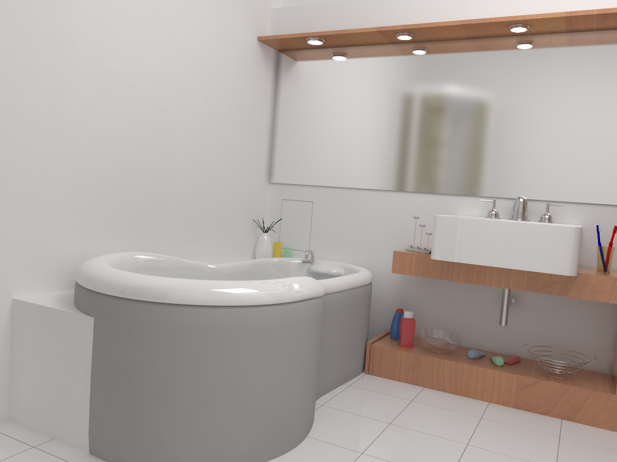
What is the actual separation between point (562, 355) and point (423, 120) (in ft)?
4.99

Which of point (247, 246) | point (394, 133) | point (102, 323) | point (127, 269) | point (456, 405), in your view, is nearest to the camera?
point (102, 323)

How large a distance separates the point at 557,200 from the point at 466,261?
718 mm

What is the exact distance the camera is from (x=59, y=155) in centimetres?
222

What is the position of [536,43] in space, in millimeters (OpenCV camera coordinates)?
(1226, -1012, 2893)

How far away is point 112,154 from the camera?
246cm

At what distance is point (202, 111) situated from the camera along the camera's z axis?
9.81 feet

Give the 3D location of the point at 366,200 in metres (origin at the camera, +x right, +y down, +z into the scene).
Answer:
(0.36, -0.19, 3.37)

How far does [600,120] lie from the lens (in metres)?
2.76

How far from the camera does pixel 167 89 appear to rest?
273 centimetres

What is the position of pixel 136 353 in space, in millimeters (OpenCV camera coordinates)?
(-576, 413, 1804)

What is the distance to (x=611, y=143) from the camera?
2.74 metres

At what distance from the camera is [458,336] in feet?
9.90

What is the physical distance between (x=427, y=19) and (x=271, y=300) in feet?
6.58

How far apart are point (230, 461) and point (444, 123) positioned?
2181mm

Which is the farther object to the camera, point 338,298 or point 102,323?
point 338,298

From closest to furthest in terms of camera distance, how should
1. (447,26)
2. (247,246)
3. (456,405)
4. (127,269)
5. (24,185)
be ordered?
1. (24,185)
2. (127,269)
3. (456,405)
4. (447,26)
5. (247,246)

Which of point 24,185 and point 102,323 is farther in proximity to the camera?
point 24,185

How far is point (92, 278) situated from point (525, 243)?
1.83 metres

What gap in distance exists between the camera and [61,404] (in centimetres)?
197

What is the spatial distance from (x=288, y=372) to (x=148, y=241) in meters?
1.14

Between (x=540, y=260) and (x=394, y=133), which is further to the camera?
(x=394, y=133)

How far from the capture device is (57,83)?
2177 mm
